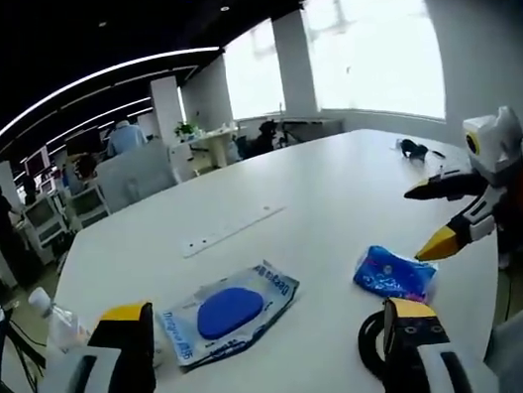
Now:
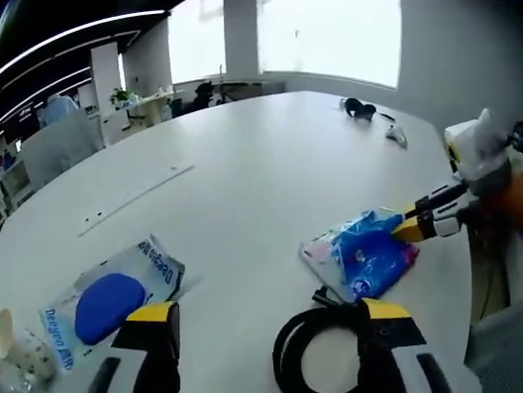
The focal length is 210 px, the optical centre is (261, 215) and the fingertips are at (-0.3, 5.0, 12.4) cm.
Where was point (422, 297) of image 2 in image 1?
[454, 306]
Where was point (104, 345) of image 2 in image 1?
[226, 340]
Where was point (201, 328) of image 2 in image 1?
[309, 325]
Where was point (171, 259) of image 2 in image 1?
[288, 277]
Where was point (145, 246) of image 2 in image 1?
[260, 269]
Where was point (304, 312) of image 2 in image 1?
[376, 312]
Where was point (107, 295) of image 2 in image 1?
[229, 303]
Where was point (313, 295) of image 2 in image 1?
[382, 302]
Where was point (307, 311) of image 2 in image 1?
[378, 312]
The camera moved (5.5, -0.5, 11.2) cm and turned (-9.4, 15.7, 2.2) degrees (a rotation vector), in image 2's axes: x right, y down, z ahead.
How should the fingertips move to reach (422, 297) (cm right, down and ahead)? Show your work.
Same point in image 1: (454, 306)
Lens distortion: too large to triangulate
Estimated depth ~ 18.3 cm
Right of the camera ~ 19.3 cm
Down from the camera ~ 9.8 cm
From the fingertips = (right, down, depth) - fingertips = (19.3, 9.8, 18.3) - (-0.3, 5.0, 12.4) = (19.6, 4.8, 5.9) cm
Would the fingertips close on that exact spot? no
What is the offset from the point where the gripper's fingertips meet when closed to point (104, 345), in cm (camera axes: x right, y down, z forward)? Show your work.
Same point in image 1: (226, 340)
Lens distortion: too large to triangulate
Estimated depth ~ 14.0 cm
Right of the camera ~ -16.4 cm
Down from the camera ~ 13.5 cm
From the fingertips = (right, down, depth) - fingertips = (-16.4, 13.5, 14.0) - (-0.3, 5.0, 12.4) = (-16.1, 8.5, 1.6) cm
Would the fingertips close on that exact spot? no
